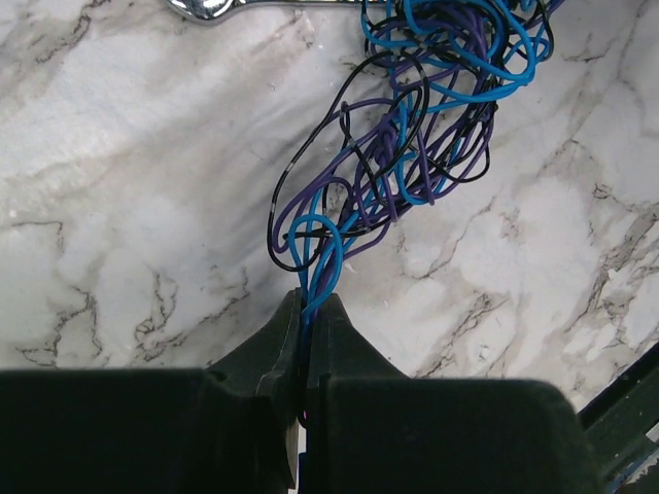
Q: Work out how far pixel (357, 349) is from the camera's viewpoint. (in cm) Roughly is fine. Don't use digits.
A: Nine centimetres
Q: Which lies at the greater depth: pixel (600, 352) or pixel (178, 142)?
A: Pixel (600, 352)
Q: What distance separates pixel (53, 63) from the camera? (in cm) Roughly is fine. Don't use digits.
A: Thirteen centimetres
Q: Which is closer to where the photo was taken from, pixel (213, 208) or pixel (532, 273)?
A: Pixel (213, 208)
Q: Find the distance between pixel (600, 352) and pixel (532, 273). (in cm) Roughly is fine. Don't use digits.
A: Eight centimetres
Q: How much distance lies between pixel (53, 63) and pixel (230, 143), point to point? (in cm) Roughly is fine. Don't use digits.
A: Six centimetres
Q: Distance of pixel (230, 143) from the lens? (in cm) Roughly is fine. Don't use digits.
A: Fifteen centimetres
